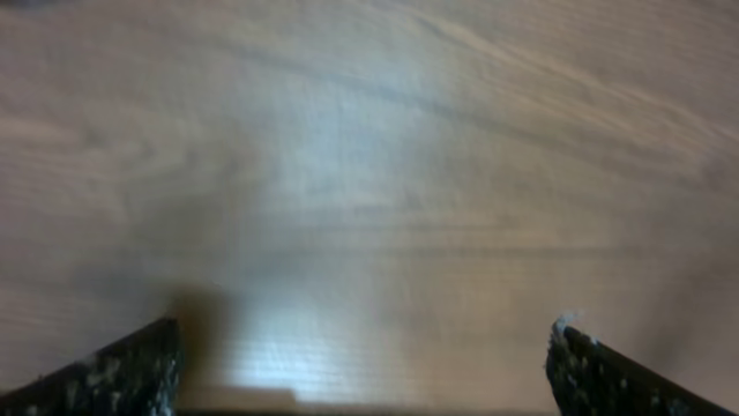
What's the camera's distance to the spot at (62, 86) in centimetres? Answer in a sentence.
The camera depth at the spot at (62, 86) is 25.9 cm.
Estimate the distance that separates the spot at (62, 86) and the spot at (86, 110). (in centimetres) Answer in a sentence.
In the real scene, the spot at (62, 86) and the spot at (86, 110) are separated by 2.0 cm, point to point.
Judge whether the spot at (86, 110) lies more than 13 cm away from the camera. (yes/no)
yes
